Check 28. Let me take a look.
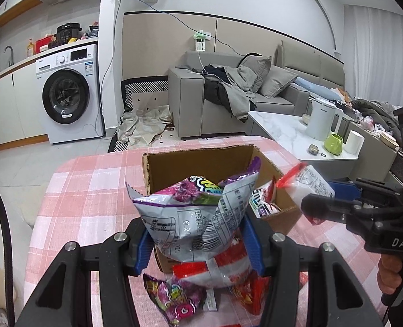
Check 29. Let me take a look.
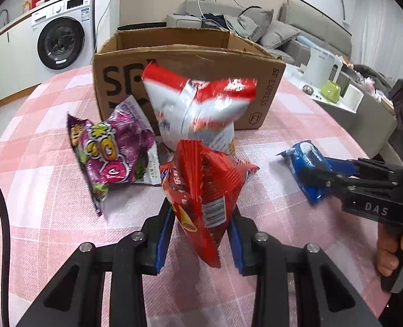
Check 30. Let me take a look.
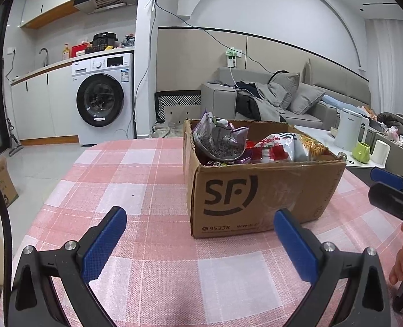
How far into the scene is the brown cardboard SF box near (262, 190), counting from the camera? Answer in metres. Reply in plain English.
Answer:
It's roughly 0.20 meters from the lens.
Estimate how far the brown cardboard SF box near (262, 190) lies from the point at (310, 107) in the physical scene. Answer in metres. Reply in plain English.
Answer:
Roughly 2.46 meters in a straight line.
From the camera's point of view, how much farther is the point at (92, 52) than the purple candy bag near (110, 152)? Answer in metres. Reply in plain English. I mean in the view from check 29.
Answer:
1.21 meters behind.
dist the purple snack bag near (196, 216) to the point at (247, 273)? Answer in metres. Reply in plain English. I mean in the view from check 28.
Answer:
Just about 0.15 meters.
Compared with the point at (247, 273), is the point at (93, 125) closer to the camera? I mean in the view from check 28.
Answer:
No.
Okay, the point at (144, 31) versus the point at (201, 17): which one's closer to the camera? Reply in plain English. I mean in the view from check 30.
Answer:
I'd say the point at (144, 31).
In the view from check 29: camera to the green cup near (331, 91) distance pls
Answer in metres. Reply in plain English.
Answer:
About 0.80 meters from the camera.
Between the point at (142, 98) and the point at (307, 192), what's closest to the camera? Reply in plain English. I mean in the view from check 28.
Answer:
The point at (307, 192) is closest.
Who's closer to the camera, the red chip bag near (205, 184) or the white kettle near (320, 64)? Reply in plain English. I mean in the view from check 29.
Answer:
Pretty sure it's the red chip bag.
